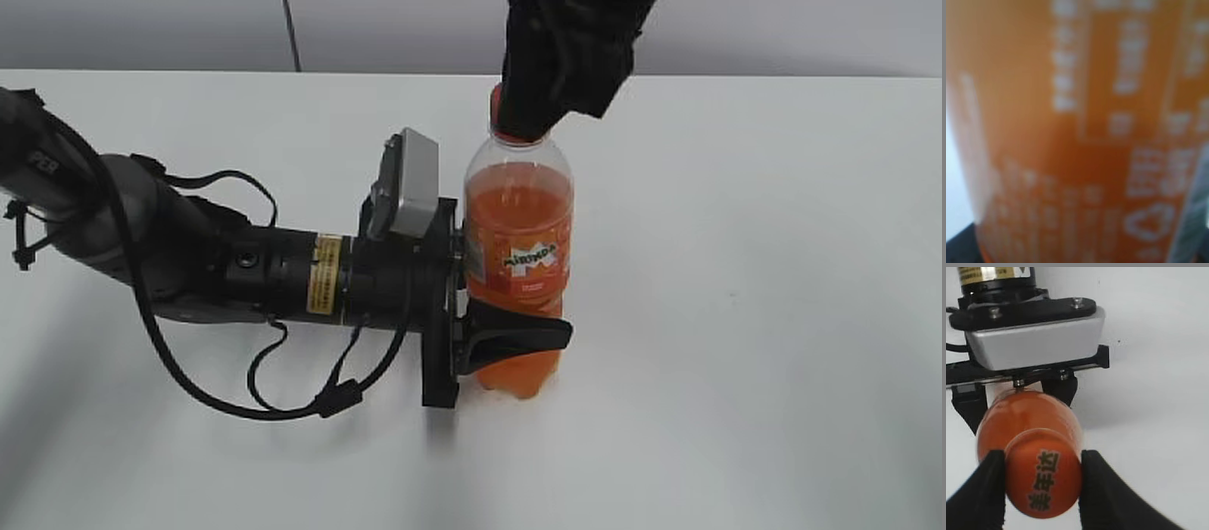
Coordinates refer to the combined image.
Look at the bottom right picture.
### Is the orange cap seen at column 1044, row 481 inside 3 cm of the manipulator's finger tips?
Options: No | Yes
Yes

